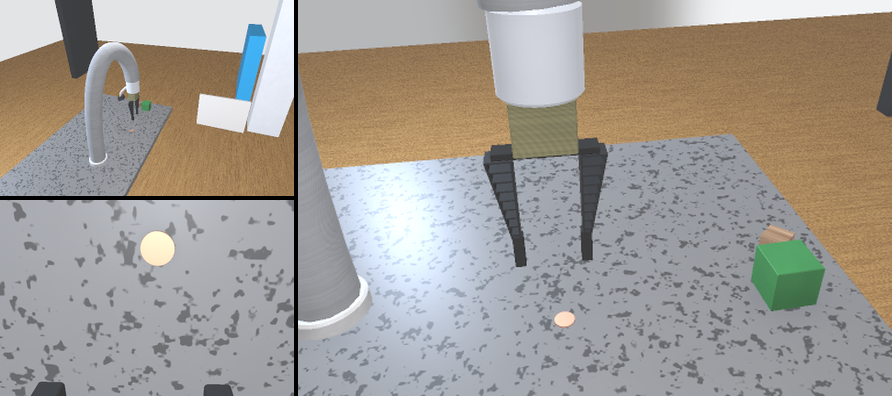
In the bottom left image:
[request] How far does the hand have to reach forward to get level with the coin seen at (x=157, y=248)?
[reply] That'd be 10.6 cm.
